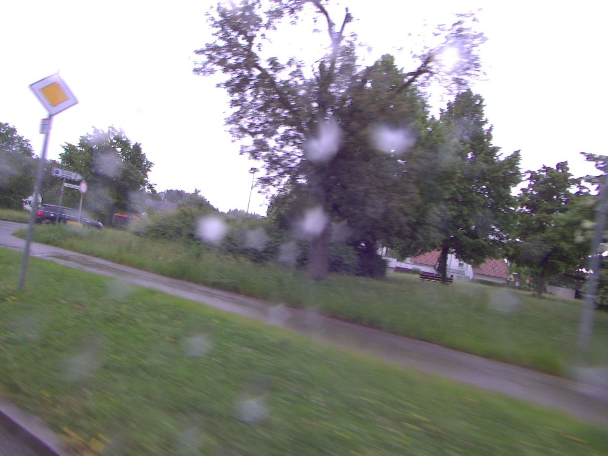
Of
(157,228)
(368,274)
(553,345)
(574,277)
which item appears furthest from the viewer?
(574,277)

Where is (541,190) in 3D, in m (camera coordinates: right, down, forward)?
(16.84, -2.55, 26.85)

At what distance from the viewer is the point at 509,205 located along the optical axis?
20.7 m

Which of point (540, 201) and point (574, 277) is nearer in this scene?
point (540, 201)

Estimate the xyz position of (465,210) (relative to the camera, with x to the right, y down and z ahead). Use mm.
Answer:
(8336, -856, 19502)

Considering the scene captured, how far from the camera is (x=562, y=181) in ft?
85.4

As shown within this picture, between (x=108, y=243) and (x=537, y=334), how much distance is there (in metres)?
12.6

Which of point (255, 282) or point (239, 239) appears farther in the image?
point (239, 239)

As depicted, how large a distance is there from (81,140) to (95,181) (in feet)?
13.4

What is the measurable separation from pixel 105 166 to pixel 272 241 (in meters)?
25.9

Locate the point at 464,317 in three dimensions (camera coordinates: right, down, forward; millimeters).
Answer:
(2995, 1621, 7016)

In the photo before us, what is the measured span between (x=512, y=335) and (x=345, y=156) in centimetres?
466

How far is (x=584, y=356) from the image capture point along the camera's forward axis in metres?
5.74

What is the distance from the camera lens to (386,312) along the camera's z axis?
6.86 m

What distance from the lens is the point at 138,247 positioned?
1155cm

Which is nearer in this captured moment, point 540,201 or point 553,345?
point 553,345

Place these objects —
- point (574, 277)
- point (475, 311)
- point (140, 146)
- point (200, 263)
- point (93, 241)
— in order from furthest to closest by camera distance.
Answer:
point (574, 277), point (140, 146), point (93, 241), point (200, 263), point (475, 311)

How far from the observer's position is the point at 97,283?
6024 mm

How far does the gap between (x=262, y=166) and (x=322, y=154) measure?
1.63m

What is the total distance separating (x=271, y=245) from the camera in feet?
42.6

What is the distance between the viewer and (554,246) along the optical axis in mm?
25385

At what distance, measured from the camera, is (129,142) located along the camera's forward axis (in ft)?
115

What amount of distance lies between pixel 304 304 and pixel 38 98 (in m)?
5.33
